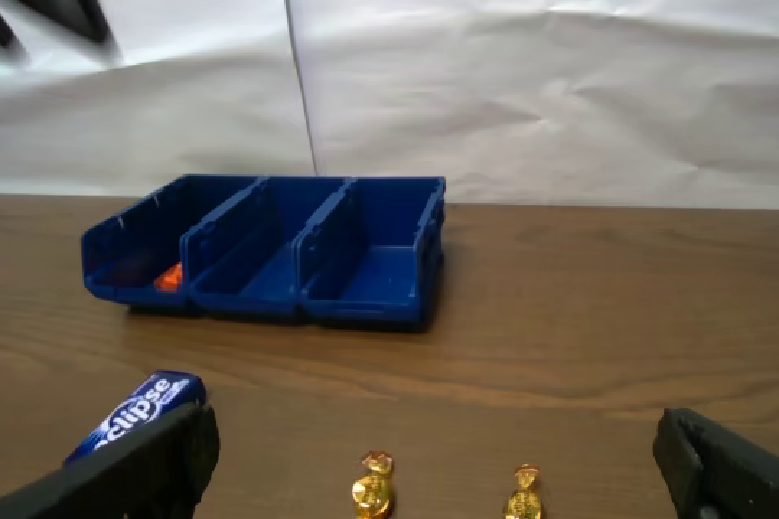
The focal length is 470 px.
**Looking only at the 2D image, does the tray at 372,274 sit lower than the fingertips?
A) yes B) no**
B) no

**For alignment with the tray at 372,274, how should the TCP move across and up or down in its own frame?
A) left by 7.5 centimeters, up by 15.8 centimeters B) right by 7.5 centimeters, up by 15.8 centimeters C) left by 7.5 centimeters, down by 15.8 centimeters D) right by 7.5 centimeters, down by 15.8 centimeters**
C) left by 7.5 centimeters, down by 15.8 centimeters

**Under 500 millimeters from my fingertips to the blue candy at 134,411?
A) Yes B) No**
A) Yes

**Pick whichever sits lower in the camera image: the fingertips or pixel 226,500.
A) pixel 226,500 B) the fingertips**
A) pixel 226,500

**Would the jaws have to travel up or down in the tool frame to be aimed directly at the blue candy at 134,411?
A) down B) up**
A) down

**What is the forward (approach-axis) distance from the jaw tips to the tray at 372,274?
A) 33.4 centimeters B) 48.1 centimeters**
A) 33.4 centimeters

